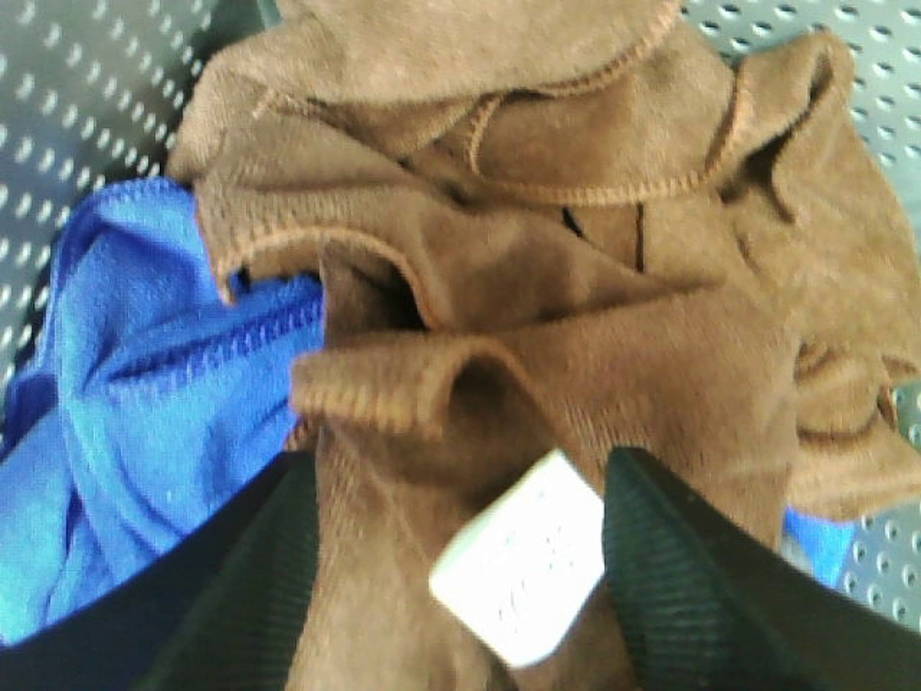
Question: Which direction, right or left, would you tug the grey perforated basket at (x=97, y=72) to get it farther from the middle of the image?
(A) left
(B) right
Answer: A

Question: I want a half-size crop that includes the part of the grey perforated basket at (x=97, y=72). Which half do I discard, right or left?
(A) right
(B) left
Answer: A

